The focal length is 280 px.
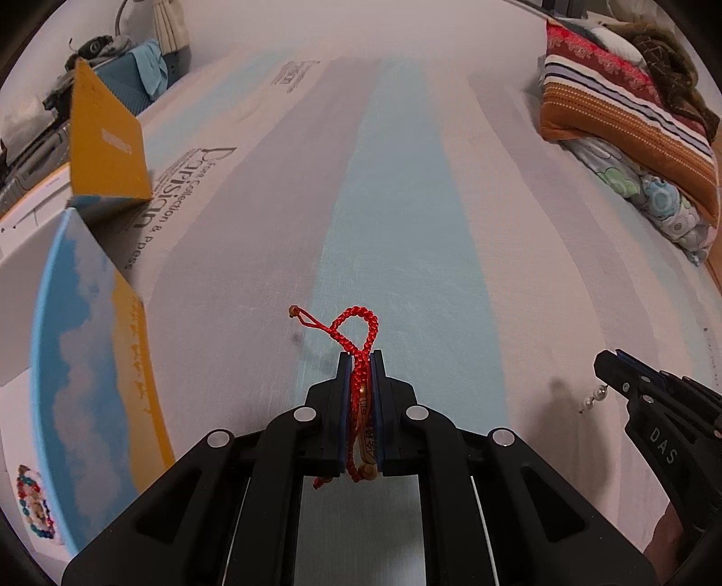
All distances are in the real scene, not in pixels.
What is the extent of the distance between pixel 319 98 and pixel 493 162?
0.391 m

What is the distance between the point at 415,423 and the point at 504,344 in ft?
0.524

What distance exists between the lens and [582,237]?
304 millimetres

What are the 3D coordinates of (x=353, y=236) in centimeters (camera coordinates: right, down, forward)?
(-0.5, -5.5, 25.0)

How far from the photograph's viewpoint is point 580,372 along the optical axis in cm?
18.5

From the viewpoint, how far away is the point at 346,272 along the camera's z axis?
22.5 centimetres

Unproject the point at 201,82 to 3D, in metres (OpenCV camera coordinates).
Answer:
(-0.488, -0.664, 0.561)

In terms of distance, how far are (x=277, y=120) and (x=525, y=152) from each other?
0.503 m

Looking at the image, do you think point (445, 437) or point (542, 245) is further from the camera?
point (542, 245)

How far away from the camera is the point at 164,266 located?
8.50 inches

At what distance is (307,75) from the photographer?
582mm

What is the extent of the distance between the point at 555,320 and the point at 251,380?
0.263m

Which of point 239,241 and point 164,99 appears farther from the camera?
point 164,99

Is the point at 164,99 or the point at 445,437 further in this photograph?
the point at 164,99

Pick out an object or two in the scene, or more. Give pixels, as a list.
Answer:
- red braided bracelet (357,329)
- open box (97,343)
- beaded bracelet (34,510)

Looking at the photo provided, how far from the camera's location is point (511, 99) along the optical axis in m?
0.631

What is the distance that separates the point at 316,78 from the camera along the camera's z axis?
0.573 metres

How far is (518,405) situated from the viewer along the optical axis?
0.169m
